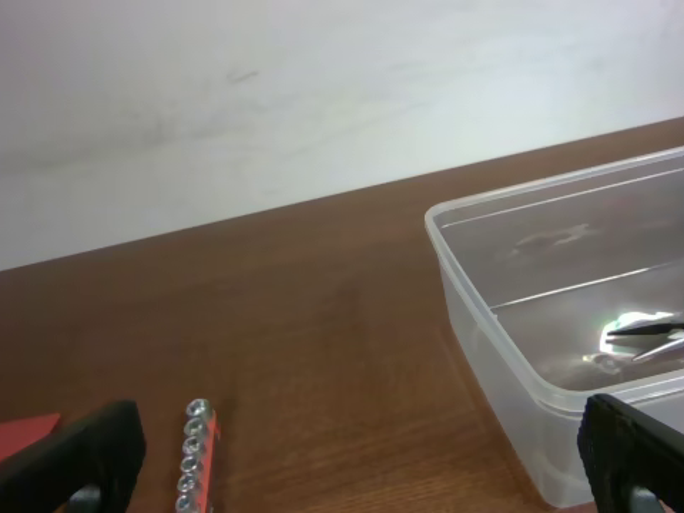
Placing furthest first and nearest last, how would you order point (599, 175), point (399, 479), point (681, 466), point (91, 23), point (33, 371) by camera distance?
point (91, 23)
point (33, 371)
point (599, 175)
point (399, 479)
point (681, 466)

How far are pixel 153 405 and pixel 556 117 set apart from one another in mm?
591

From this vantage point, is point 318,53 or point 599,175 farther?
point 318,53

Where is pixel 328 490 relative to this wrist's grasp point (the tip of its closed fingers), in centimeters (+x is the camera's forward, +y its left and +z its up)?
(17.3, 1.1, -10.2)

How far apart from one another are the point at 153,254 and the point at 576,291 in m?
0.474

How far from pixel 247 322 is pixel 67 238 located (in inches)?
13.42

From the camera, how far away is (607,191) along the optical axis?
1.071 feet

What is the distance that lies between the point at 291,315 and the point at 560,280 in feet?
0.752

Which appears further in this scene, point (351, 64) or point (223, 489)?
point (351, 64)

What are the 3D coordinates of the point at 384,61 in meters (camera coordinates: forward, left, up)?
(0.559, -0.051, 0.236)

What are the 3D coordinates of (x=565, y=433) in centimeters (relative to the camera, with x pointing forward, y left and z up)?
(19.4, -9.6, -7.7)

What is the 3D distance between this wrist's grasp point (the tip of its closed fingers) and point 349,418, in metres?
0.226

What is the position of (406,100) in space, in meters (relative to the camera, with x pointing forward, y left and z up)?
(0.583, -0.083, 0.198)

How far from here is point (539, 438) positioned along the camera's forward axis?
0.210 meters

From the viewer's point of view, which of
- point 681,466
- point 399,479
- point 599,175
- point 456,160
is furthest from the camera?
point 456,160

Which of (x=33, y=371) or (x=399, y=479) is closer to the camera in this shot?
(x=399, y=479)

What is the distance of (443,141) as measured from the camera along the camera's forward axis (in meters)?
0.614

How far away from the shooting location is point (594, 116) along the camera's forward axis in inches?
24.49

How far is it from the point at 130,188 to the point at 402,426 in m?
0.469

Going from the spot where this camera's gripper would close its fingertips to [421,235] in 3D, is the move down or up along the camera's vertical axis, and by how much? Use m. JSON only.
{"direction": "up", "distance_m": 0.056}

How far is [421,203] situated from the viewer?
0.559 m

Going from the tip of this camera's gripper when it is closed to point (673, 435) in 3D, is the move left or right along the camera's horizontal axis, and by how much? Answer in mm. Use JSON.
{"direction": "right", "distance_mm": 49}

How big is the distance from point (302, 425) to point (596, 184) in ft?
0.876

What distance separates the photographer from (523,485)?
24.6cm

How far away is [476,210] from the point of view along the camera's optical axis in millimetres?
321

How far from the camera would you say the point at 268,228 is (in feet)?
1.906

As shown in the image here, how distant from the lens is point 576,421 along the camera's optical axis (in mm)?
182
